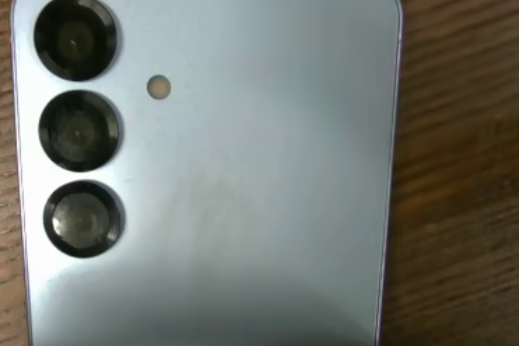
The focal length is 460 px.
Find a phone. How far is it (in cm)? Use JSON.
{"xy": [206, 79], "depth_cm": 8.2}
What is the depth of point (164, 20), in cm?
8.0
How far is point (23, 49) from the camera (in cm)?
8.0
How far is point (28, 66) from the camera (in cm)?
8.1
